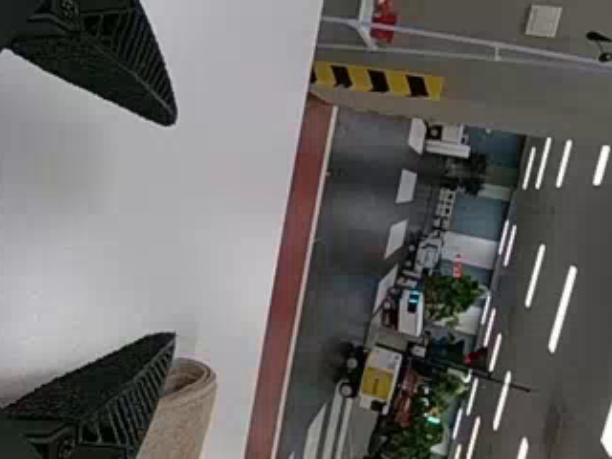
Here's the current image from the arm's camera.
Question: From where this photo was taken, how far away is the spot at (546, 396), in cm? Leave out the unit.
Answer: 554.6

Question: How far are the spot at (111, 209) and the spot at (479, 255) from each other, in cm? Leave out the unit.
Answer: 1384.9

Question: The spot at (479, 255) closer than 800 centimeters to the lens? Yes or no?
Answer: no

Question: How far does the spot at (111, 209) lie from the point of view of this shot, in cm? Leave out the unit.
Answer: 26.3

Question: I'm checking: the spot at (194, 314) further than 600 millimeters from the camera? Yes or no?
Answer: no

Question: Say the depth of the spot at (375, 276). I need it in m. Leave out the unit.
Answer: 6.291

